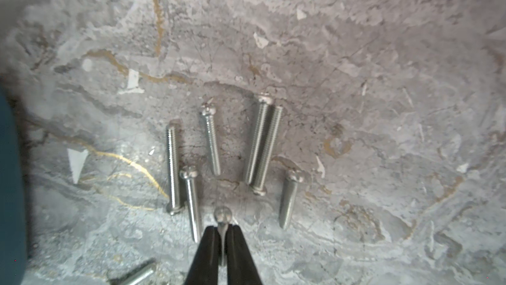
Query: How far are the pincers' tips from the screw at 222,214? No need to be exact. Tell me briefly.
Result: Right now, the screw at 222,214 is 2 centimeters from the gripper tips.
